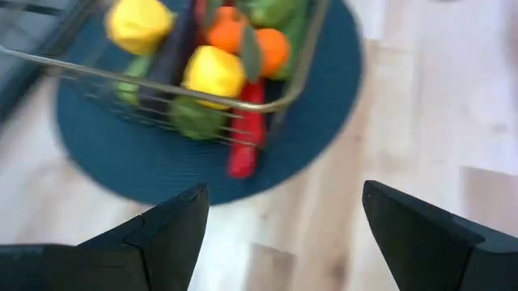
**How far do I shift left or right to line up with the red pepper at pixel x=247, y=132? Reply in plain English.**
2.4 centimeters to the left, more or less.

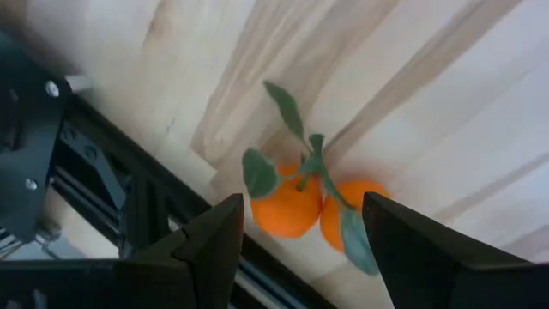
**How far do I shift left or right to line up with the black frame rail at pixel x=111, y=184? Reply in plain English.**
12.9 centimeters to the left, more or less.

